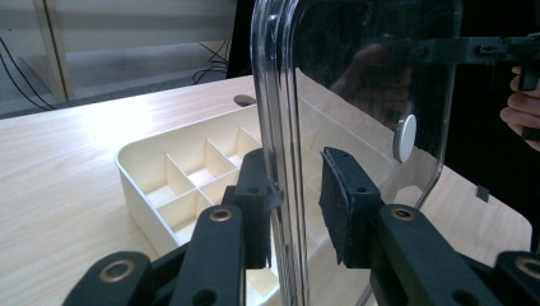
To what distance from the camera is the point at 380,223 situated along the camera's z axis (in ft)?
0.228

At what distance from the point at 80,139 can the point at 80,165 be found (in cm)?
4.9

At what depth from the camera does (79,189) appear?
0.308 m

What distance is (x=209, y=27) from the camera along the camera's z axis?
1732 millimetres

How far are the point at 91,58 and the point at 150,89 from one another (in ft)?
1.430

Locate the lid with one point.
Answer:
(357, 82)

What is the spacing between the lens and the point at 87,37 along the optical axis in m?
1.286

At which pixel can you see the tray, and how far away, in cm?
(159, 172), 32.2 cm

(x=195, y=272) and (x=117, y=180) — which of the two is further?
(x=117, y=180)

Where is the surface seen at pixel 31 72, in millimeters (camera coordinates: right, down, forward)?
(-1214, -413, 1394)

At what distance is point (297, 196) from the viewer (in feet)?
0.282

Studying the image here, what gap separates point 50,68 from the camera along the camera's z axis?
1265 millimetres

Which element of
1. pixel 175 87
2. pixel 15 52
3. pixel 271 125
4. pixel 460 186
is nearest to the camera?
pixel 271 125

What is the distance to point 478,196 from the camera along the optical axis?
1.678 feet

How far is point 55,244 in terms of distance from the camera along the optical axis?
0.260m

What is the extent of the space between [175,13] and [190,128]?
1.470 m

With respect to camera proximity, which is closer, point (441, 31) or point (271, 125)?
point (271, 125)

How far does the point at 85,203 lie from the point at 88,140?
0.106 metres

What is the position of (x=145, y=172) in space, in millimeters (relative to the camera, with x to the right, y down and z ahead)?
(-139, 22, 309)
